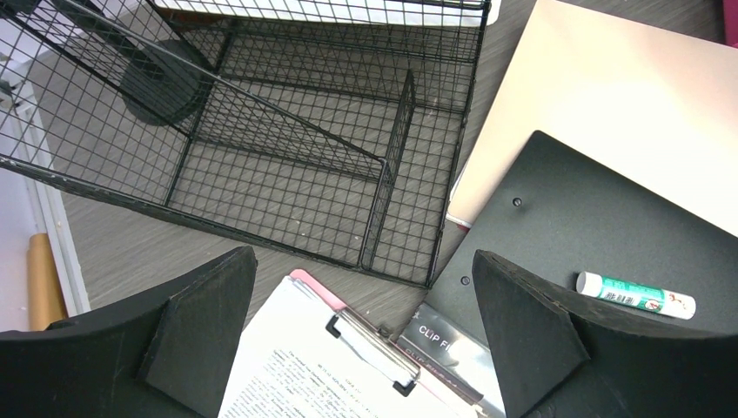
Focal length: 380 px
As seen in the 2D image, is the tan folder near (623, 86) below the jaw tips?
No.

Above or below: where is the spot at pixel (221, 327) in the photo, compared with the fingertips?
The spot at pixel (221, 327) appears below the fingertips in the photo.

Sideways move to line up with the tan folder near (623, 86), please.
For the tan folder near (623, 86): 0.245 m to the right.

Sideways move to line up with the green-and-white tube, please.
For the green-and-white tube: 0.236 m to the right.

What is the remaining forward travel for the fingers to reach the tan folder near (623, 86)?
0.233 m along the approach axis.

